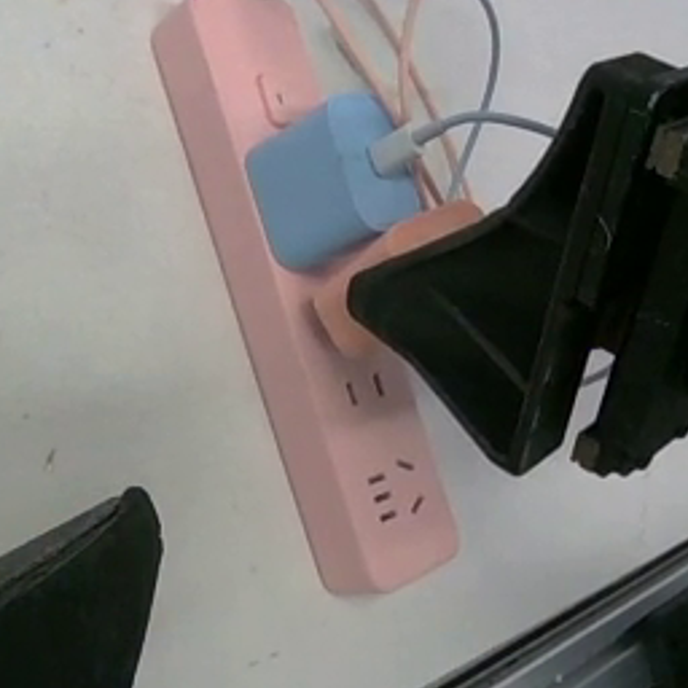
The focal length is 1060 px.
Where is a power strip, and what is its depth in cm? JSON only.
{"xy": [229, 47], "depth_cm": 33.3}
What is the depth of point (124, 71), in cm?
33.6
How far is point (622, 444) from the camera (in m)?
0.244
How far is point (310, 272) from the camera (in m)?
0.335
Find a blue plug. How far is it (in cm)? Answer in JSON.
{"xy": [321, 194], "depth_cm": 31.0}
